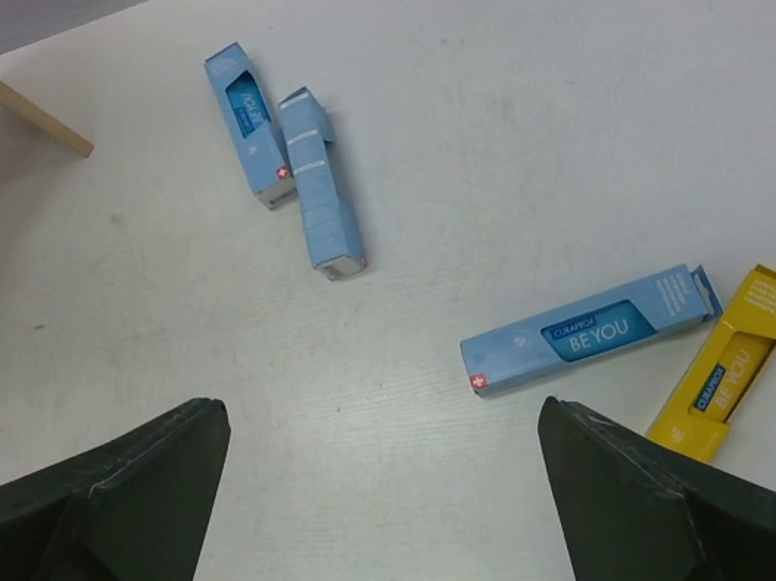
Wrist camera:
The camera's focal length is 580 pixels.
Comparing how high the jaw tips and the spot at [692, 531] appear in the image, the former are higher.
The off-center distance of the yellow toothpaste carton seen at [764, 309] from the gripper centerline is 23.8 cm to the right.
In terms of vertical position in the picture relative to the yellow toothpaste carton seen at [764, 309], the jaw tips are further down.
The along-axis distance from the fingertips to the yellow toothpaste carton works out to 15.4 cm.
